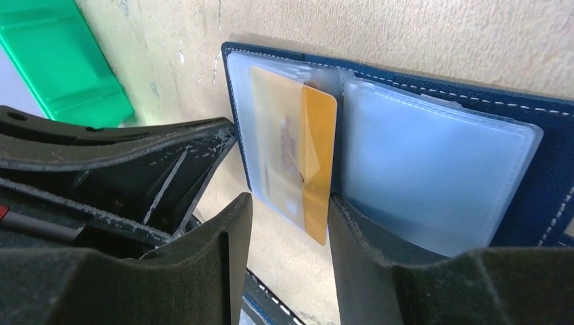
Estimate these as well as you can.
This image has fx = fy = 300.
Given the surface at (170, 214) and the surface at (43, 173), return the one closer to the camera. surface at (43, 173)
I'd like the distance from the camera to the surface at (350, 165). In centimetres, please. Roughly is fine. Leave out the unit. 12
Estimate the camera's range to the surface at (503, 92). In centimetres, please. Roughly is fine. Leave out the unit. 8
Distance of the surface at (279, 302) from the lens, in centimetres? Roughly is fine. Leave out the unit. 31
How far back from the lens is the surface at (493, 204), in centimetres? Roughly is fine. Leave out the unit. 9
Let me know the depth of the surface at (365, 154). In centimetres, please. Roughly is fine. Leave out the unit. 11
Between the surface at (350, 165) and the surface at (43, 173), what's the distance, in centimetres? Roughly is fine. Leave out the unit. 14
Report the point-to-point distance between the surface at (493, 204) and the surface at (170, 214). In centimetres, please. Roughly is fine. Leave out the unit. 17
